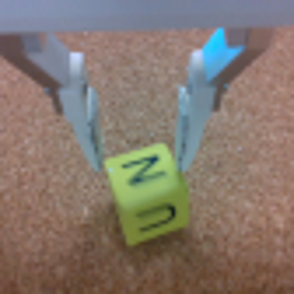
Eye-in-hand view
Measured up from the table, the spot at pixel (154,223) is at 0.7 inches.
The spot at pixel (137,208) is 1.3 inches above the table.
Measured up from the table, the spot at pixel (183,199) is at 1.2 inches.
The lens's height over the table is 7.4 inches.
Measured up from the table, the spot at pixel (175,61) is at 0.0 inches.
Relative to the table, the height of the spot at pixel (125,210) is 1.4 inches.
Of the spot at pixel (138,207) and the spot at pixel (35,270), the spot at pixel (35,270) is lower.
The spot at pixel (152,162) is 1.6 inches above the table.
